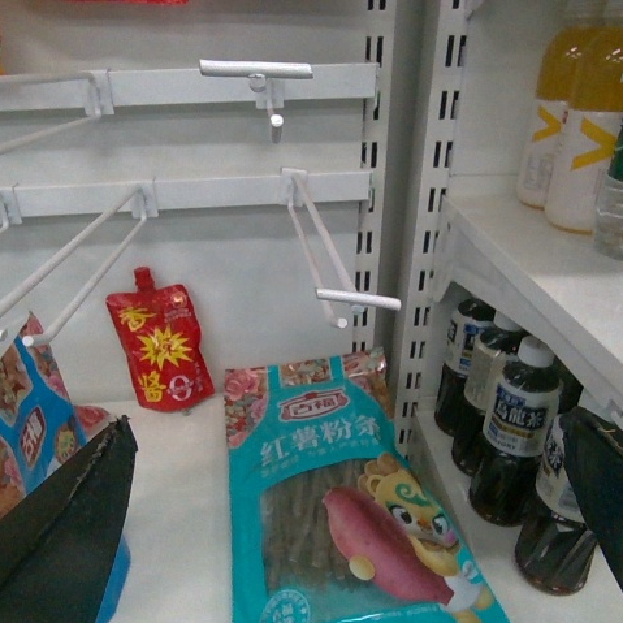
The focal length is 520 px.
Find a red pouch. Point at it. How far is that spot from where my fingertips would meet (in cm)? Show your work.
Where the fingertips would meet: at (344, 445), depth ~ 10.0 cm
Red pouch: at (155, 324), depth ~ 58.9 cm
Ahead = object depth - fingertip depth = 58.9 - 10.0 = 48.9 cm
Right of the fingertips ~ -17.0 cm
Down from the fingertips ~ -2.6 cm
Total distance = sqrt(ahead**2 + right**2 + down**2) = sqrt(48.9**2 + (-17.0)**2 + (-2.6)**2) = 51.8 cm
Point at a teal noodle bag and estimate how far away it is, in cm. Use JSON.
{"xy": [341, 539], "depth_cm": 41.7}
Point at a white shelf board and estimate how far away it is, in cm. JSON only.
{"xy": [493, 256], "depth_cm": 44.0}
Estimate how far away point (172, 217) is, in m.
0.54
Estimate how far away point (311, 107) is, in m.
0.50
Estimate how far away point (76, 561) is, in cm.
7.7
